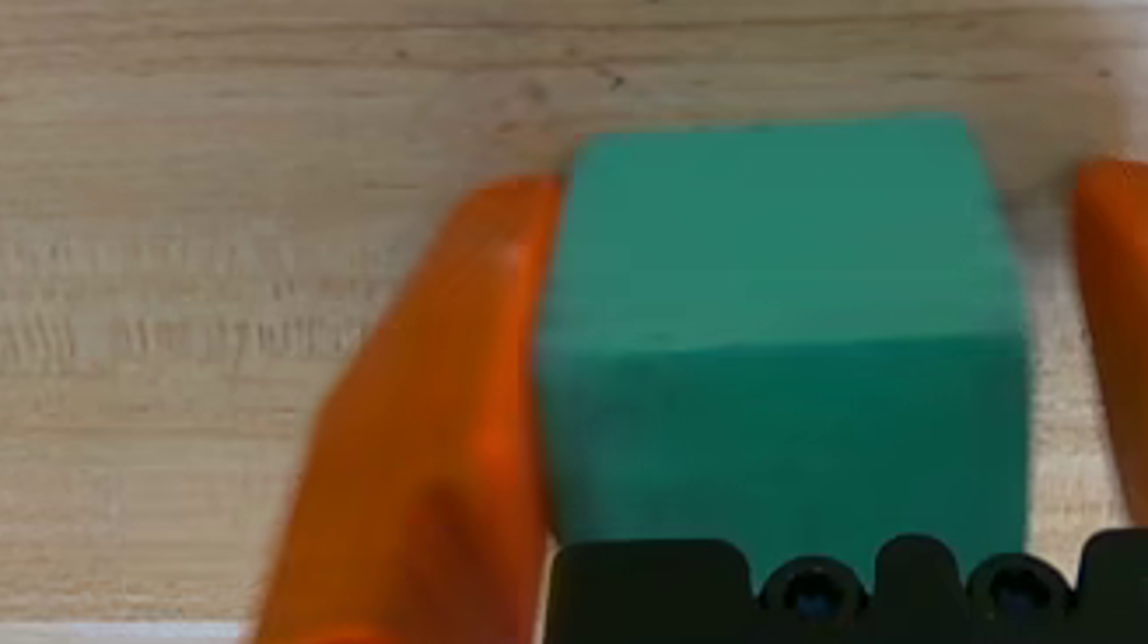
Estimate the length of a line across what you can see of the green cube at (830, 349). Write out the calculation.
Physical size: about 3.9 cm
Edge pixels: (539, 368), (1028, 337)
Size in the image = sqrt((1028 - 539)^2 + (368 - 337)^2) = 490 px
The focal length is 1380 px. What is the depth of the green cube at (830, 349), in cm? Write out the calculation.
Distance = focal length * physical size / size in the image = 1380 * 3.9 / 490 = 11.0 cm
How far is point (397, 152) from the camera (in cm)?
14.8
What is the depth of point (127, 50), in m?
0.143
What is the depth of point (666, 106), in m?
0.145
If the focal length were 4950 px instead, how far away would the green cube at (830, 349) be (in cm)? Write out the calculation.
Distance = focal length * physical size / size in the image = 4950 * 3.9 / 490 = 39.4 cm
